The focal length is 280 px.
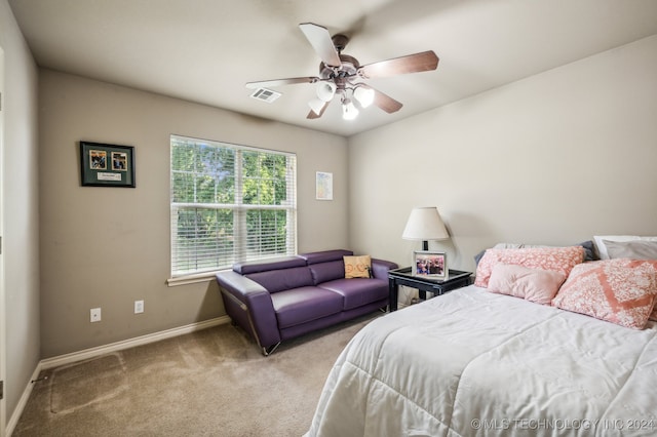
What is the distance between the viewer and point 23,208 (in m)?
2.00

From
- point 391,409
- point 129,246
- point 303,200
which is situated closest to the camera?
point 391,409

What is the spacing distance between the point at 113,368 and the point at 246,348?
109 cm

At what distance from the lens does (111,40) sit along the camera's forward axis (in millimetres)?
2059

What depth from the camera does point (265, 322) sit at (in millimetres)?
2521

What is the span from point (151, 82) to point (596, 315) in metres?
3.89

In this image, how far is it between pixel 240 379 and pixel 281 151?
2728mm

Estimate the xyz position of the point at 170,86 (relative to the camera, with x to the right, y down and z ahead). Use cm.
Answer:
(-156, -131, 278)

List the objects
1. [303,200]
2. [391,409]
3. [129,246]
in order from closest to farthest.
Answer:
[391,409] < [129,246] < [303,200]

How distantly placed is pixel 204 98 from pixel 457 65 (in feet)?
8.35

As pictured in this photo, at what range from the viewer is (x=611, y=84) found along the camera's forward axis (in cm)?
221

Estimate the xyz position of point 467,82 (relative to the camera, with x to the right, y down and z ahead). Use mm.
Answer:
(1347, -1317, 2723)

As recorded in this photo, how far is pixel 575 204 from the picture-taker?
2.39 m

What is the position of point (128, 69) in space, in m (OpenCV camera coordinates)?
(-1.74, -1.30, 2.45)

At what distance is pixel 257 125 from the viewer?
362 cm

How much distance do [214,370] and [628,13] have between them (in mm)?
3933

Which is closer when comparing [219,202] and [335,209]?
[219,202]

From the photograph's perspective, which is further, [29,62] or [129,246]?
[129,246]

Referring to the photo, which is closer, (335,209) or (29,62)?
(29,62)

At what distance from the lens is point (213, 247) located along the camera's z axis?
336 cm

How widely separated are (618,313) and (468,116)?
7.34ft

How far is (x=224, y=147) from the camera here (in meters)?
3.42

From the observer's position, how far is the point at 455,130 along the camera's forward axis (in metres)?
3.19
